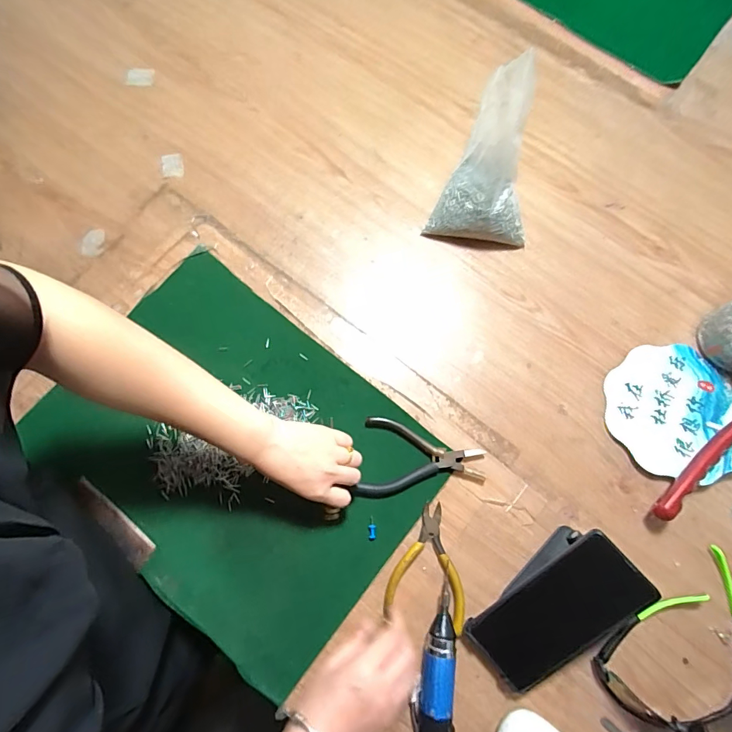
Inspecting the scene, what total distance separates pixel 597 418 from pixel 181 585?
0.51 meters

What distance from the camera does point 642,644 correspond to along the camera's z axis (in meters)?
0.43

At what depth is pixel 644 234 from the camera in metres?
0.55

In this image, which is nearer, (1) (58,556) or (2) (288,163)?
(1) (58,556)

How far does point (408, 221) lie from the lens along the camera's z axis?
0.56 m

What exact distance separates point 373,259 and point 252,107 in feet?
0.99

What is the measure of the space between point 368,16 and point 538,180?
38.7 centimetres

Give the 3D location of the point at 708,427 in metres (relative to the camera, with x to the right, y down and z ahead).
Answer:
(0.397, 0.071, 0.474)

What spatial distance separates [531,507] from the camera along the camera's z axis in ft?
1.51

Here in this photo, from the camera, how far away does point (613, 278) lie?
0.53 meters

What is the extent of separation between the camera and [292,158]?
1.913 ft

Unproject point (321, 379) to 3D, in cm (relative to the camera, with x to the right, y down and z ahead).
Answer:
(-5.4, 1.6, 49.7)

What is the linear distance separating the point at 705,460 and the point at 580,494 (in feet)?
0.43

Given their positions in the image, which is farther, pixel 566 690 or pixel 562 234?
pixel 562 234

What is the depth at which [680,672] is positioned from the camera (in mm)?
421

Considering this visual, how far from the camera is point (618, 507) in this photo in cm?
46.2

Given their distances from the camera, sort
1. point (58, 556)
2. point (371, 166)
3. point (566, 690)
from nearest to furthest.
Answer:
point (58, 556)
point (566, 690)
point (371, 166)

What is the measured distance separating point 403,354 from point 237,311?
216 mm

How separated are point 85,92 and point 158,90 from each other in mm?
106

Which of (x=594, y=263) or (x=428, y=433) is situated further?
(x=594, y=263)

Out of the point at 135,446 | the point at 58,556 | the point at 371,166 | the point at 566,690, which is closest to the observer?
the point at 58,556

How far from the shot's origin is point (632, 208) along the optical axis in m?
0.56

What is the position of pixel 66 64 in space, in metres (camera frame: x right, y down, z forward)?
(-0.447, -0.450, 0.610)
